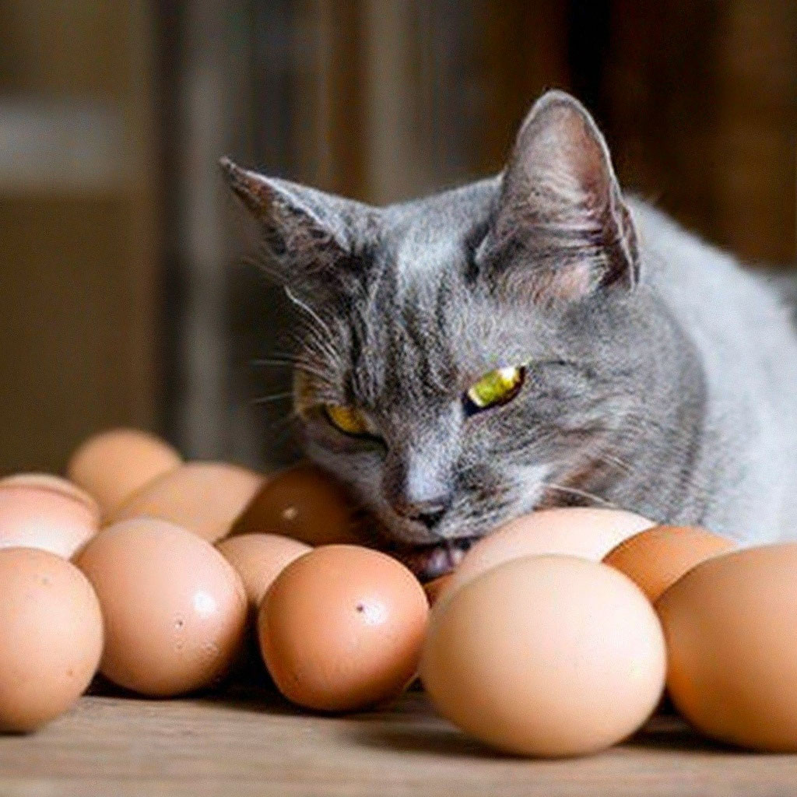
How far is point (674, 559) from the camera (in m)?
0.737
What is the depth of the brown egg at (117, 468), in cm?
97.7
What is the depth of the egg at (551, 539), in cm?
75.2
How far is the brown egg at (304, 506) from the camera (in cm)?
85.6
